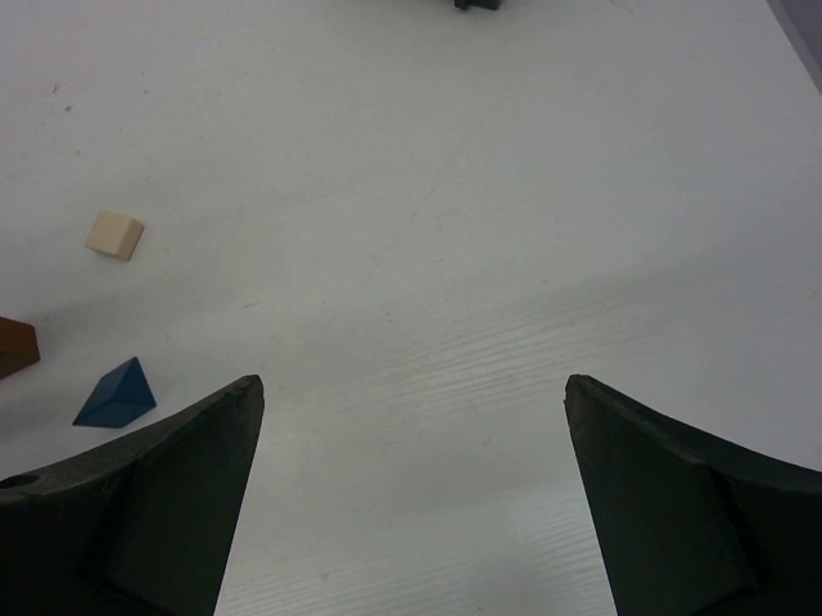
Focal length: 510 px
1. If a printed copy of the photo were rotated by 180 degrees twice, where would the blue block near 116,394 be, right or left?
left
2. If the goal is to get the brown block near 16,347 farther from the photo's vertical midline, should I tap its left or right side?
right
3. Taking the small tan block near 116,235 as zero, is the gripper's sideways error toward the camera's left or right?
right
